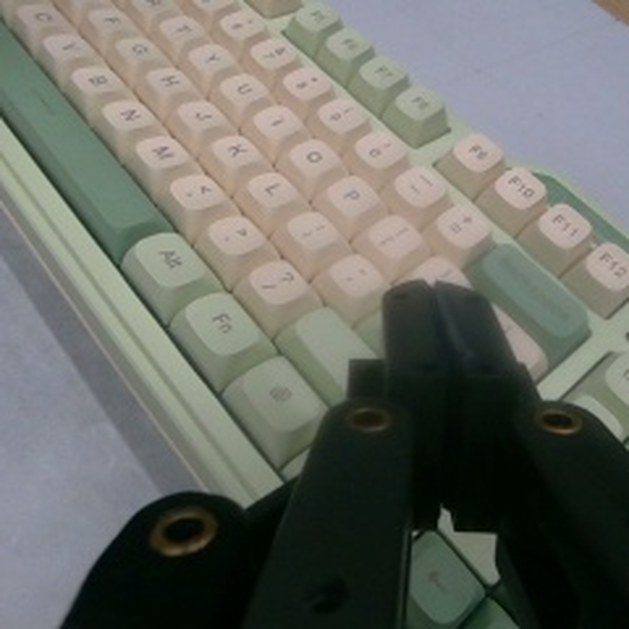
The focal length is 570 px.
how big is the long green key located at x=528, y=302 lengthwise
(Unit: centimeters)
3.6 cm
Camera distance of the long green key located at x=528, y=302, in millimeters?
160 mm
